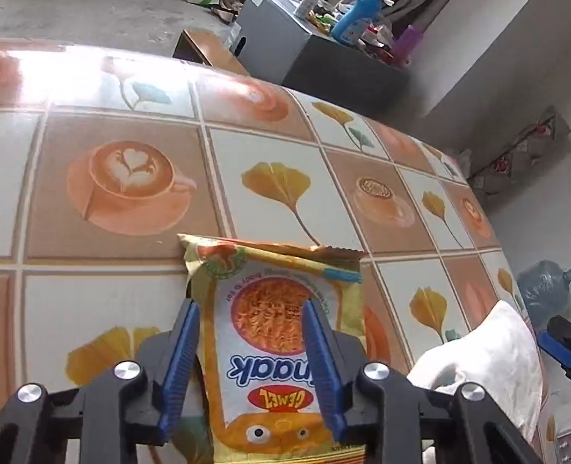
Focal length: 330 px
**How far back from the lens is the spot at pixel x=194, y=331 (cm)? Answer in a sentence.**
From the viewpoint of this photo, the spot at pixel x=194, y=331 is 10.1 centimeters away.

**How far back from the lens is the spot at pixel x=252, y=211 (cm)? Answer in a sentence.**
From the viewpoint of this photo, the spot at pixel x=252, y=211 is 17.9 centimeters away.

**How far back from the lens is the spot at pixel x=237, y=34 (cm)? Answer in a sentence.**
From the viewpoint of this photo, the spot at pixel x=237, y=34 is 95.4 centimeters away.

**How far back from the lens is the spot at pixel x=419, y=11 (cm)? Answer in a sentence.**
From the viewpoint of this photo, the spot at pixel x=419, y=11 is 108.6 centimeters away.

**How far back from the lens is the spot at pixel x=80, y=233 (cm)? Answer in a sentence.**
From the viewpoint of this photo, the spot at pixel x=80, y=233 is 12.0 centimeters away.

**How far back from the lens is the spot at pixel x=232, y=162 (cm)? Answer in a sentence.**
From the viewpoint of this photo, the spot at pixel x=232, y=162 is 19.3 centimeters away.

